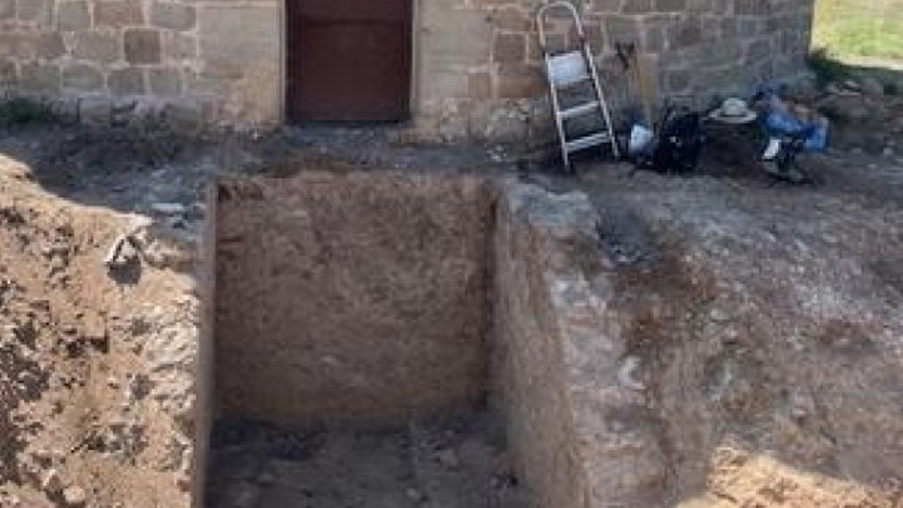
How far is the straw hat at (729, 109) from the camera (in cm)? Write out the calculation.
Edge pixels: (710, 109), (756, 118)
Physical size ≈ 31.7 cm
Apparent size = sqrt((756 - 710)^2 + (118 - 109)^2) = 47 px
Focal length ≈ 1110 px
Depth = focal length * physical size / apparent size = 1110 * 31.7 / 47 = 748.7 cm
